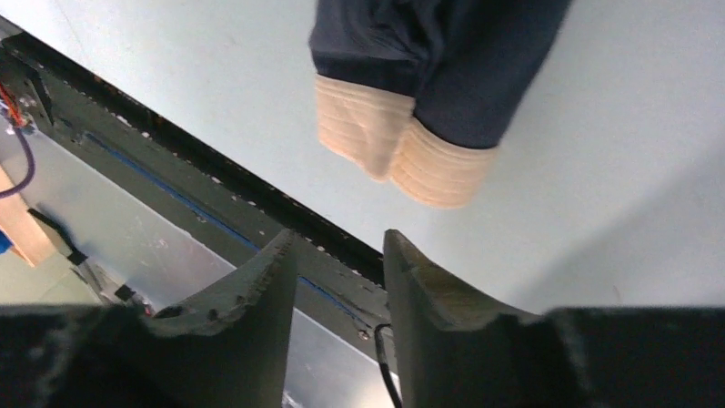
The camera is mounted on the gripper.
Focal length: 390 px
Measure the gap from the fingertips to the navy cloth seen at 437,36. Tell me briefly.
I'd put it at 3.1 inches.
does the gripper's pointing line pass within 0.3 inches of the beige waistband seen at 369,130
no
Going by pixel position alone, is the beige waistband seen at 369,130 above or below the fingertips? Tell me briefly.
In the shot, the beige waistband seen at 369,130 is above the fingertips.
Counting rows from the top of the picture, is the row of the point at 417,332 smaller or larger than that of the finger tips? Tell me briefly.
The row number is larger for the point at 417,332.
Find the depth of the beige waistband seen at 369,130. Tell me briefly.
I'd say 6.5 inches.
